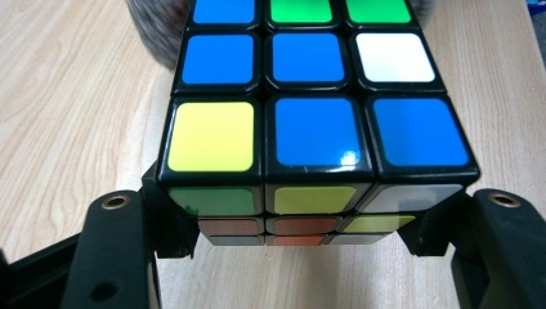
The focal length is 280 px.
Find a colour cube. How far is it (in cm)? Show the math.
Location: (316, 151)
Edges: (166, 122), (459, 122)
Size in pixels = 459 - 166 = 293 px
Physical size: about 6.9 cm
Distance = focal length * physical size / size in pixels = 280 * 6.9 / 293 = 6.6 cm
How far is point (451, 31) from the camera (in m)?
0.197
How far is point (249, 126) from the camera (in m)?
0.065
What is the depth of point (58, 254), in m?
0.068
